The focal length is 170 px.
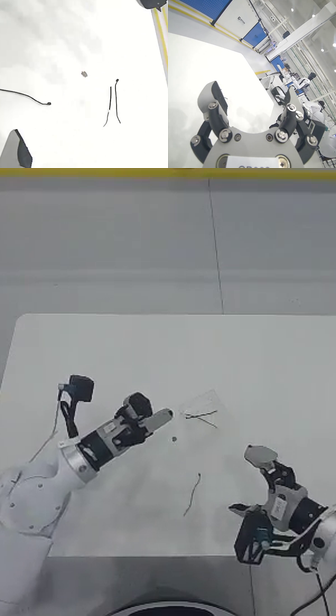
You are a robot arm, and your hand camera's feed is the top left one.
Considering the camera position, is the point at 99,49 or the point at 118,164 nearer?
the point at 118,164

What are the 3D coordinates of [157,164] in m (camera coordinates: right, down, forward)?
(0.184, 0.211, 0.392)

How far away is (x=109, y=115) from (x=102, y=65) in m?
0.11

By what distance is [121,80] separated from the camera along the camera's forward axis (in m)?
0.39

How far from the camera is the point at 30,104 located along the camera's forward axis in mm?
247

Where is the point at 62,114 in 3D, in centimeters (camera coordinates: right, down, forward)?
(-3.7, 5.2, 27.2)

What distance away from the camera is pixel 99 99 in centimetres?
32.8

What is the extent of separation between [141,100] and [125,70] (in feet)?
0.28

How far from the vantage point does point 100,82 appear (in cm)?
34.3

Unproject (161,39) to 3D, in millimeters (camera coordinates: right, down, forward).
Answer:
(918, -543, 2052)

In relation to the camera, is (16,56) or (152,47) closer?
(16,56)

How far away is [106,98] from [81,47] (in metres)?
0.11

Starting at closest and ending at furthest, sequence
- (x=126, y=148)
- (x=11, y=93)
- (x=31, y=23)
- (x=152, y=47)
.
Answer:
(x=11, y=93), (x=31, y=23), (x=126, y=148), (x=152, y=47)

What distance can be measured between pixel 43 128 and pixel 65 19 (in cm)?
20.3

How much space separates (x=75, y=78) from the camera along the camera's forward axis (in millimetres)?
309

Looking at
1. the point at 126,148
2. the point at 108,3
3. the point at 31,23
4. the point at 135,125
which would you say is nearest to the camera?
the point at 31,23

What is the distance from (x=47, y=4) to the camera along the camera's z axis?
1.050 feet

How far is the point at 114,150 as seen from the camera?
0.32 meters

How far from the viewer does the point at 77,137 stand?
0.28 meters

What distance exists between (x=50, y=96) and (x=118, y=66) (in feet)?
0.63

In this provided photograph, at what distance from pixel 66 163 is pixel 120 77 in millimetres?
223

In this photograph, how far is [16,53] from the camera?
25.9 cm

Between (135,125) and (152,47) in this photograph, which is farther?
(152,47)
